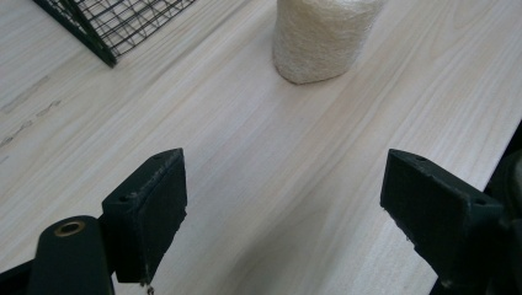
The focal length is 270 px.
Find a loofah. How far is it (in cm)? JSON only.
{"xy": [323, 27], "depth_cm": 14.2}
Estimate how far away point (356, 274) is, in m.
0.146
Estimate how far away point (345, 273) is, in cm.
14.7
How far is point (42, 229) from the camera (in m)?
0.162
